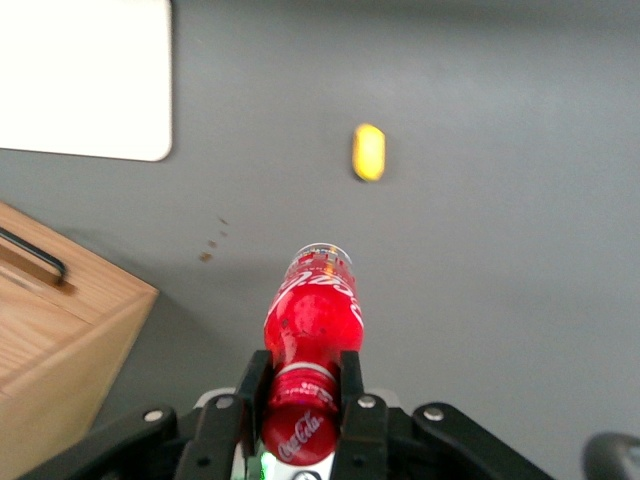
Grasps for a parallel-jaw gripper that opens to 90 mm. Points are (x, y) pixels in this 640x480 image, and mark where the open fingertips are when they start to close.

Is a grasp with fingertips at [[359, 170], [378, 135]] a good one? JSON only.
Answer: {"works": false, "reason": "too_narrow"}

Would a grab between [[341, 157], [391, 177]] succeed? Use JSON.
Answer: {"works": true}

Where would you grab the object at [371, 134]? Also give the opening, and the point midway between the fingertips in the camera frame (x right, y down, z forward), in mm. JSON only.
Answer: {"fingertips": [[348, 153], [388, 153]], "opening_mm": 63, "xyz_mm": [70, -138, 612]}

